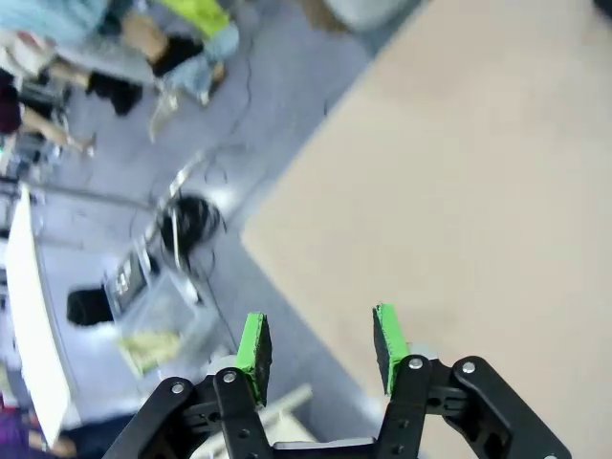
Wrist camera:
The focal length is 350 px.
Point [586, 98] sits 26 cm from the camera.
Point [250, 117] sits 174 cm from the camera.
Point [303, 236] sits 43 cm from the camera.
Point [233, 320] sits 165 cm from the camera.
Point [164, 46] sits 154 cm from the camera.
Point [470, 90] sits 34 cm from the camera.
